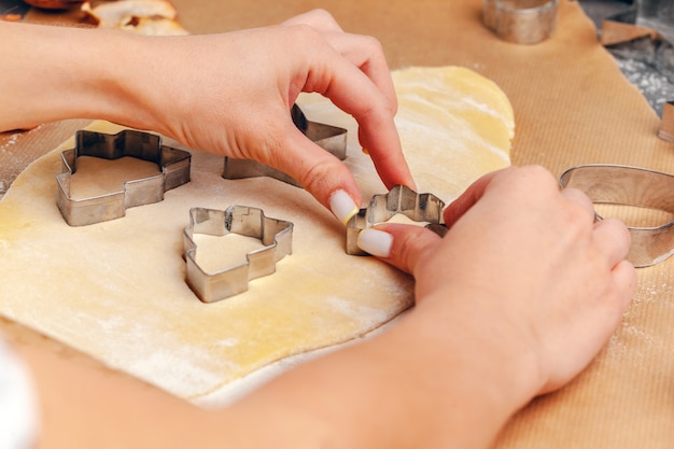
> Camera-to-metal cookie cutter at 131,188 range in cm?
62.3 centimeters or so.
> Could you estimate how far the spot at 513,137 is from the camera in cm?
Roughly 73.5 centimeters from the viewpoint.
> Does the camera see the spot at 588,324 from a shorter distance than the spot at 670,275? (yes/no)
Yes
